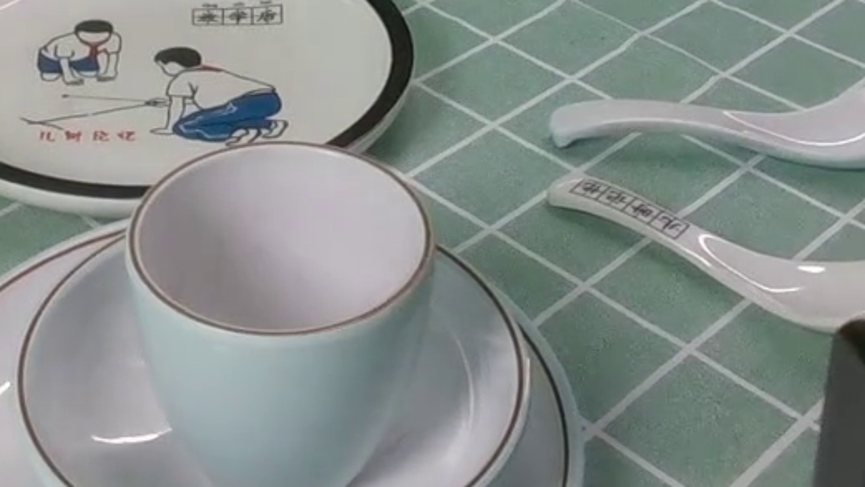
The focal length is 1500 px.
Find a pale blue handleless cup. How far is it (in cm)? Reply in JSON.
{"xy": [283, 233], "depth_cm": 38.8}
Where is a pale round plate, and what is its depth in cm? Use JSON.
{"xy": [128, 50], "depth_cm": 58.3}
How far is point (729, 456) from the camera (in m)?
0.43
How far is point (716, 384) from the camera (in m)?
0.45
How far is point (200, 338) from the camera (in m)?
0.33
